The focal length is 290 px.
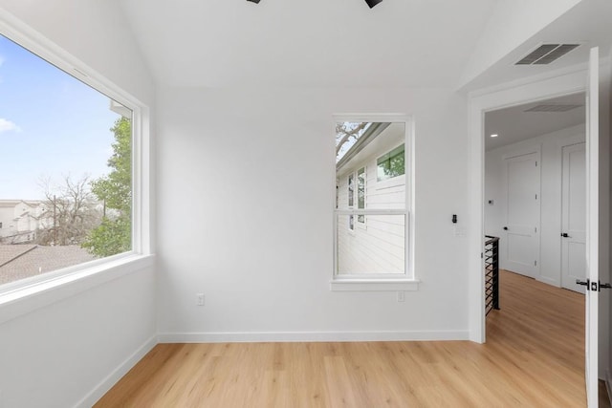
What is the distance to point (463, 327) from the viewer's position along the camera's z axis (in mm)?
2922

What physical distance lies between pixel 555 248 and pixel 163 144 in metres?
6.28

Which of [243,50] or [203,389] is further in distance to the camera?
[243,50]

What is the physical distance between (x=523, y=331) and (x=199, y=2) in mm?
4507

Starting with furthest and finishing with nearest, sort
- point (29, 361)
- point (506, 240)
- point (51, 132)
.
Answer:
point (506, 240) > point (51, 132) > point (29, 361)

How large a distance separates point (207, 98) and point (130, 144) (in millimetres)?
850

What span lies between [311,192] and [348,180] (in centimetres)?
45

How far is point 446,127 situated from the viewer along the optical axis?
2924 millimetres

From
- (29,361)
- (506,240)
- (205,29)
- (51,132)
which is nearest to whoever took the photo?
(29,361)

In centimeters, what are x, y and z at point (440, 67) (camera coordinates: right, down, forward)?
(129, -132, 275)

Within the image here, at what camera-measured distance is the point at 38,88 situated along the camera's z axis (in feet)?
5.76

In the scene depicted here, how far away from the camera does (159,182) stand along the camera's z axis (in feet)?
9.43

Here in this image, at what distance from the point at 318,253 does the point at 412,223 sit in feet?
3.37

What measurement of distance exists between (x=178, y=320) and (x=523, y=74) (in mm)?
3982

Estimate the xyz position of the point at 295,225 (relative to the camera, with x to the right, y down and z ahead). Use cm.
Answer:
(-11, 22, 292)

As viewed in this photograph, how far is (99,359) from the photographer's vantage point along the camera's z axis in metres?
2.08

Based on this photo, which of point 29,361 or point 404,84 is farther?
point 404,84

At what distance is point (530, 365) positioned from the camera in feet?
8.11

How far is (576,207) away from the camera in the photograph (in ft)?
15.1

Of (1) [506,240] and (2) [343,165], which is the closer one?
(2) [343,165]

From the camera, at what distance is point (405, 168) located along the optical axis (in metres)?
3.04

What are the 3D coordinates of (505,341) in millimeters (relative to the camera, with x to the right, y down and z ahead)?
(2014, 1391, 2883)

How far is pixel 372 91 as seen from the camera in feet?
9.58
